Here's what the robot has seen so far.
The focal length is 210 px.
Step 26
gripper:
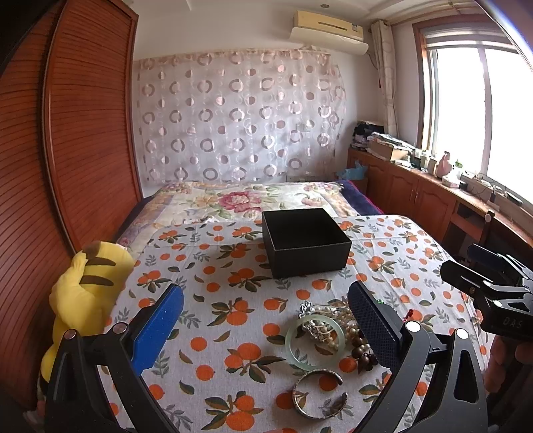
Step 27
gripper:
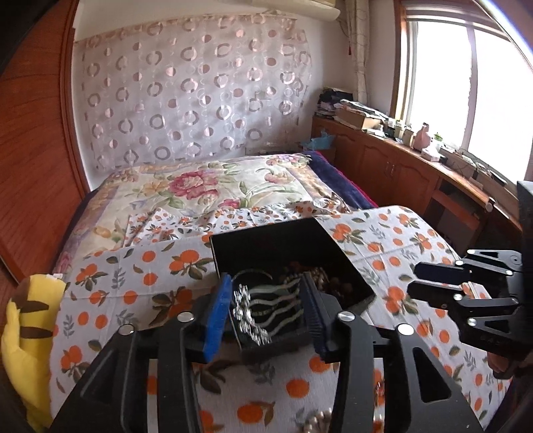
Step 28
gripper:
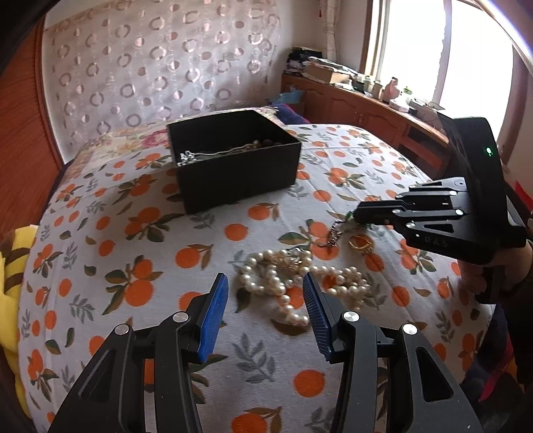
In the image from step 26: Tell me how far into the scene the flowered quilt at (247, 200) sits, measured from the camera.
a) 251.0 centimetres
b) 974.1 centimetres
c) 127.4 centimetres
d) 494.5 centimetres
c)

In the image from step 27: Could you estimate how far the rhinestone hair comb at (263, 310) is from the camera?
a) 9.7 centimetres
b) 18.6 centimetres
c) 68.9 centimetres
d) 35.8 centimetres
b)

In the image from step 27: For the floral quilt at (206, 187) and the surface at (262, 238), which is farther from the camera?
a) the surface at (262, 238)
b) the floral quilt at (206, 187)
b)

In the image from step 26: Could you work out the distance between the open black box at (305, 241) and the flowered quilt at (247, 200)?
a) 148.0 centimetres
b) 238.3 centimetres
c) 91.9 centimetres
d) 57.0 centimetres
c)

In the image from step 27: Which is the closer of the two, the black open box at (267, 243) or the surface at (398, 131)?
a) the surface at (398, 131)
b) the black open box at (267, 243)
b)

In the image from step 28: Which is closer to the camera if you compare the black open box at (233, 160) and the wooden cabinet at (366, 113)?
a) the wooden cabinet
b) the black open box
b)

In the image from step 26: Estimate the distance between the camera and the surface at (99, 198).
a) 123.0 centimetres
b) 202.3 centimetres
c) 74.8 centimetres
c)

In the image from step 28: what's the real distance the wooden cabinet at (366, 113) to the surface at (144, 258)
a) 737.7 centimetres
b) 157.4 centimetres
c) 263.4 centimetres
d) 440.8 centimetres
b)

